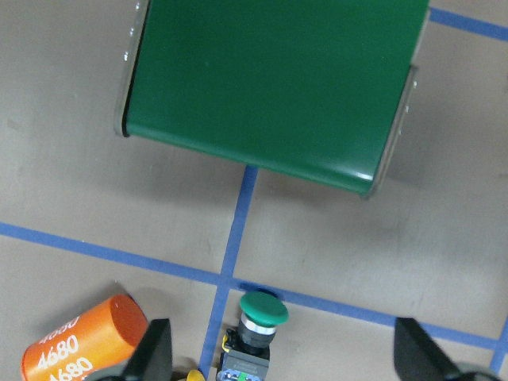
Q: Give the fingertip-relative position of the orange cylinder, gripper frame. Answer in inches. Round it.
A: 5 inches left; 2 inches down; 4 inches forward
